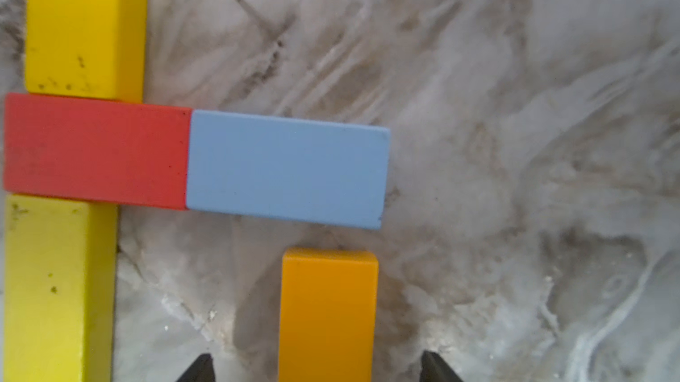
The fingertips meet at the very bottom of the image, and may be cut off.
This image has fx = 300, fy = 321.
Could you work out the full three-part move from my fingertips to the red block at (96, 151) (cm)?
6.9 cm to the left, 5.9 cm up and 2.5 cm forward
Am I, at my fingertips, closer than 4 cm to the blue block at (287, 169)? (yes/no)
No
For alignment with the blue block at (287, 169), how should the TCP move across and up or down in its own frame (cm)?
1.0 cm to the left and 5.5 cm up
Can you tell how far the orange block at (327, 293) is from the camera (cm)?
About 9.1 cm
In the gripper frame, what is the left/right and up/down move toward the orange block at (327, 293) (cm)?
0.1 cm to the right and 2.3 cm up
